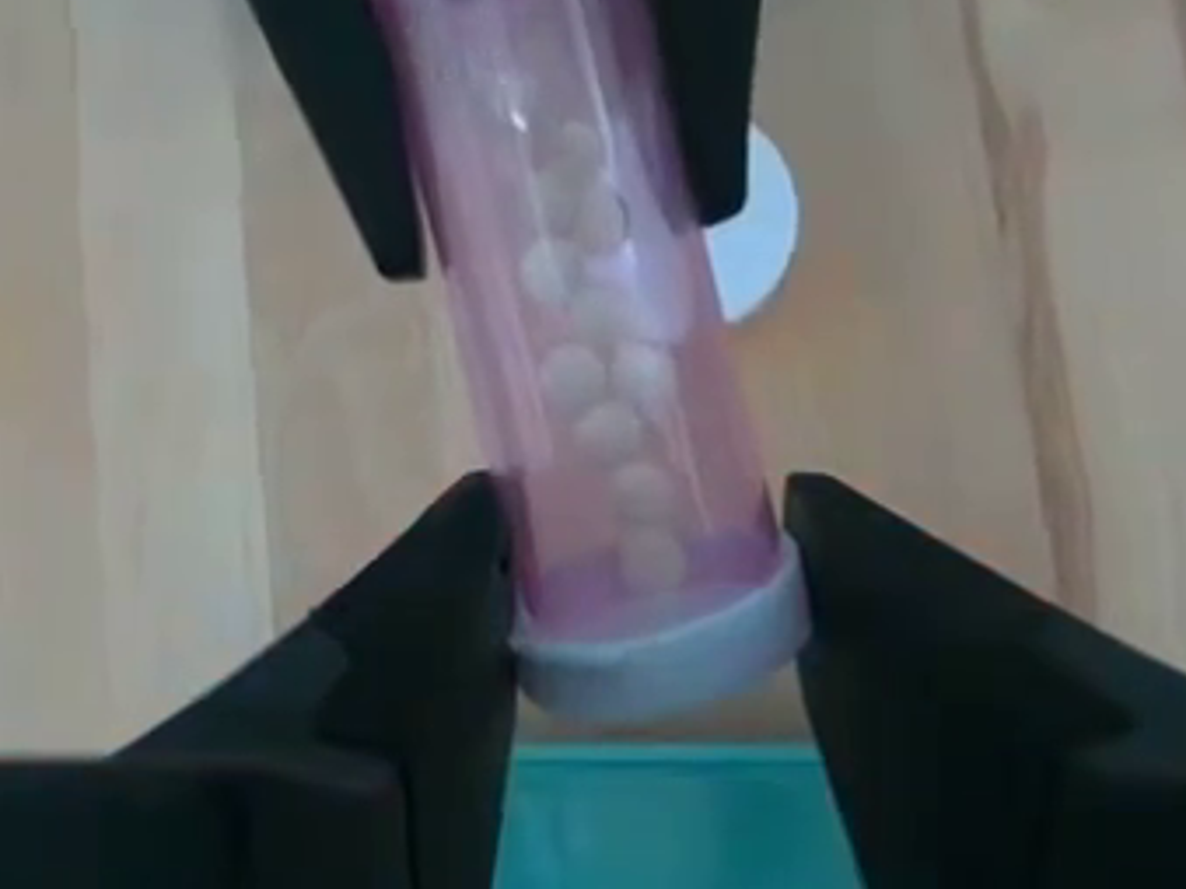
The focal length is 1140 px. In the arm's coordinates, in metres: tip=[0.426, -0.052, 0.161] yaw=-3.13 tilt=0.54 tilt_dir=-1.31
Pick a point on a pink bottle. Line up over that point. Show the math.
Pink bottle: pixel (659, 568)
Going straight down, the gripper lands at: (659, 529)
Error right in the picture ≈ 0.001 m
Error up in the picture ≈ -0.003 m
Picture right, in the arm's axes = (cos(yaw), sin(yaw)) = (cos(-3.13), sin(-3.13)) = (-1.000, -0.012)
Picture up, in the arm's axes = (-sin(yaw), cos(yaw)) = (0.012, -1.000)
Move = error right · picture right + error up · picture up = 0.001 · (-1.000, -0.012) + (-0.003) · (0.012, -1.000) = (-0.001, 0.003) m
Goal = tip + move = (0.426, -0.052) + (-0.001, 0.003) = (0.425, -0.049) m
Distance to move = √((-0.001)² + 0.003²) = 0.003 m
Already lined up (within 0.02 m)? 0.003 < 0.02, so yes
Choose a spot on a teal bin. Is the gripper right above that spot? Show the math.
Teal bin: pixel (673, 848)
Going straight down, the gripper lands at: (659, 529)
Error right in the picture ≈ -0.010 m
Error up in the picture ≈ -0.072 m
Picture right, in the arm's axes = (cos(yaw), sin(yaw)) = (cos(-3.13), sin(-3.13)) = (-1.000, -0.012)
Picture up, in the arm's axes = (-sin(yaw), cos(yaw)) = (0.012, -1.000)
Move = error right · picture right + error up · picture up = -0.010 · (-1.000, -0.012) + (-0.072) · (0.012, -1.000) = (0.009, 0.072) m
Goal = tip + move = (0.426, -0.052) + (0.009, 0.072) = (0.435, 0.020) m
Distance to move = √(0.009² + 0.072²) = 0.073 m
Lined up (within 0.02 m)? 0.073 ≥ 0.02, so no
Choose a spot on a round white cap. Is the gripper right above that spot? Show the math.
Round white cap: pixel (760, 250)
Going straight down, the gripper lands at: (659, 529)
Error right in the picture ≈ 0.014 m
Error up in the picture ≈ 0.051 m
Picture right, in the arm's axes = (cos(yaw), sin(yaw)) = (cos(-3.13), sin(-3.13)) = (-1.000, -0.012)
Picture up, in the arm's axes = (-sin(yaw), cos(yaw)) = (0.012, -1.000)
Move = error right · picture right + error up · picture up = 0.014 · (-1.000, -0.012) + 0.051 · (0.012, -1.000) = (-0.013, -0.051) m
Goal = tip + move = (0.426, -0.052) + (-0.013, -0.051) = (0.413, -0.103) m
Distance to move = √((-0.013)² + (-0.051)²) = 0.053 m
Lined up (within 0.02 m)? 0.053 ≥ 0.02, so no
